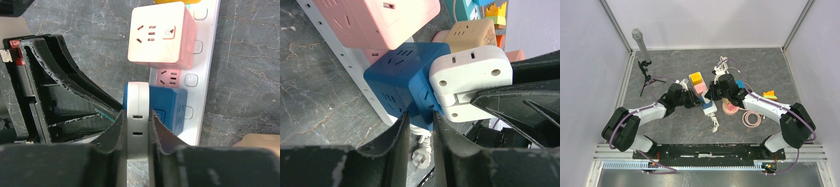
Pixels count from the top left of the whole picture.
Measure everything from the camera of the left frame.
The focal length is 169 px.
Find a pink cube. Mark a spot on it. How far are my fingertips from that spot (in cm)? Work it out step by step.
Where the fingertips would meet: pixel (138, 113), depth ≈ 15.0 cm
Pink cube: pixel (159, 33), depth ≈ 17.0 cm
Ahead = object depth − fingertip depth = 17.0 − 15.0 = 2.0 cm
Right of the fingertips ≈ 2.1 cm
Down from the fingertips ≈ -7.8 cm
Distance = √(ahead² + right² + down²) = √(2.0² + 2.1² + (-7.8)²) = 8.3 cm
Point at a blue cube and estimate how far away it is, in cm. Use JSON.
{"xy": [169, 107], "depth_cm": 16.6}
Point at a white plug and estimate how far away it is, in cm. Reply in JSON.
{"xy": [137, 97], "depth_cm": 12.5}
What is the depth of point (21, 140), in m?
0.15
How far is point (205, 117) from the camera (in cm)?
23.5
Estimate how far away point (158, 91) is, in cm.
17.1
